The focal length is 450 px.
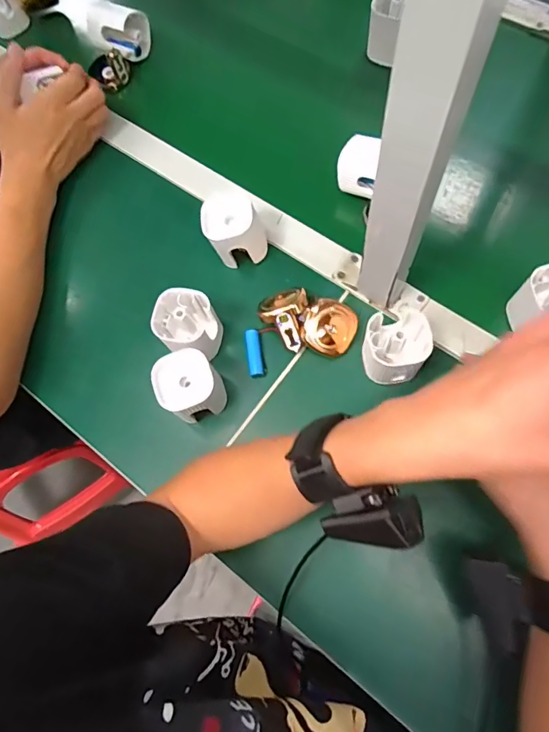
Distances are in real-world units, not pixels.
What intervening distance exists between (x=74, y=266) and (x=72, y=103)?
0.596 ft

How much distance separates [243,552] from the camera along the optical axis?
416 mm

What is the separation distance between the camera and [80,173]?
1.891 feet

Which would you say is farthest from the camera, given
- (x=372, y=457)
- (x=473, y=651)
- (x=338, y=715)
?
(x=473, y=651)

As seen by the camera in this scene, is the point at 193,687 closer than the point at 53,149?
Yes

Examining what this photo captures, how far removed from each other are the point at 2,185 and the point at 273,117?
20.15 inches

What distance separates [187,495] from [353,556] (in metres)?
0.178

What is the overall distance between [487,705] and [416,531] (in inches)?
7.24

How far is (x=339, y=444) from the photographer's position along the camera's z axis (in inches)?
11.06

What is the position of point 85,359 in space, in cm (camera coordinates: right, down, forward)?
(-21.6, -0.7, 52.0)

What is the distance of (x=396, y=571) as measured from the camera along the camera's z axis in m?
0.418

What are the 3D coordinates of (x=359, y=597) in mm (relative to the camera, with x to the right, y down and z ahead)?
(78, 211, 415)

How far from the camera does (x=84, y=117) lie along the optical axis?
538 millimetres

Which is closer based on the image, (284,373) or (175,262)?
(284,373)

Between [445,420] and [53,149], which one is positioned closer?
[445,420]

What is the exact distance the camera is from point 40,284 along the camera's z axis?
53.0 cm

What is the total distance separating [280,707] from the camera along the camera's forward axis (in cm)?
30.0

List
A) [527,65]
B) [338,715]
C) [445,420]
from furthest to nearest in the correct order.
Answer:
1. [527,65]
2. [338,715]
3. [445,420]

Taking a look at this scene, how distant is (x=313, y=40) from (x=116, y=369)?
0.665 metres

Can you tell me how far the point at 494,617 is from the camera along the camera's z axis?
34.4 centimetres

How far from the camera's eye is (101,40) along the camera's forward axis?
24.02 inches

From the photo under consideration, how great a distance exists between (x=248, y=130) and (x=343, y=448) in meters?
0.736

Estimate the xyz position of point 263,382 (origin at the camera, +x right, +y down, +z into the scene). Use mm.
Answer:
(-11, 18, 479)
